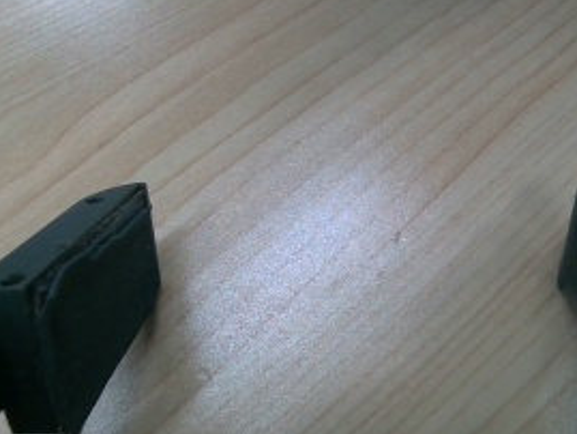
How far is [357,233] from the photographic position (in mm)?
103

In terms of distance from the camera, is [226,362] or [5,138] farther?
[5,138]

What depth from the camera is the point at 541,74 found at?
11.7 centimetres

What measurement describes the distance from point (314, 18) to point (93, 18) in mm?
62

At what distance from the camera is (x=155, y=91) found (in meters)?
0.122

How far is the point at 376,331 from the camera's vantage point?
0.310 ft

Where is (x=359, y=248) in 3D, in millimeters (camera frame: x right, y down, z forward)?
(16, 7, 102)

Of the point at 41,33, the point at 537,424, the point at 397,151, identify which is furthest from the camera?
the point at 41,33

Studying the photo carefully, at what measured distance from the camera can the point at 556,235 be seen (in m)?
0.100

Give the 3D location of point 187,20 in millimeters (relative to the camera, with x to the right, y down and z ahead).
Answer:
(-28, -55, 132)

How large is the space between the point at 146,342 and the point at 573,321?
88 mm

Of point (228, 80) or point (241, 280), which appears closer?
point (241, 280)

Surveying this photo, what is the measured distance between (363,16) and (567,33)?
57 millimetres

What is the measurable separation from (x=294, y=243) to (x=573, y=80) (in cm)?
8.5

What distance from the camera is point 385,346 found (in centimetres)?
9.3

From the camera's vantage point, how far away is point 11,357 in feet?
0.180

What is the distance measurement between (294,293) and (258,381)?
1.9cm

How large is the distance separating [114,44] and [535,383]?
0.131 metres

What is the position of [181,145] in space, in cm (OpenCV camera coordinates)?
(-2.6, -1.7, 11.5)

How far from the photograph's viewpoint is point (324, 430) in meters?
0.088

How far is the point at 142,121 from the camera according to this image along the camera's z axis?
11.9 centimetres

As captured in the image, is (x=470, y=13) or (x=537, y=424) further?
(x=470, y=13)

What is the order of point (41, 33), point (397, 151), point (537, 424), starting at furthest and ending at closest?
point (41, 33)
point (397, 151)
point (537, 424)
